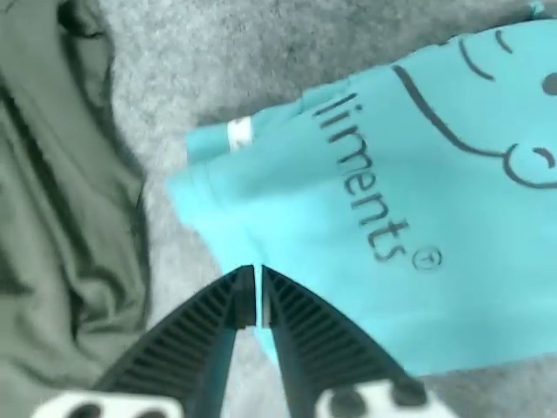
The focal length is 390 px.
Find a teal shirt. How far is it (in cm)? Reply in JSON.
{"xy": [399, 192], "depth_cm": 16.1}
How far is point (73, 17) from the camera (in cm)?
16.2
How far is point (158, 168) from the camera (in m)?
0.185
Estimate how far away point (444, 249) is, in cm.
16.5
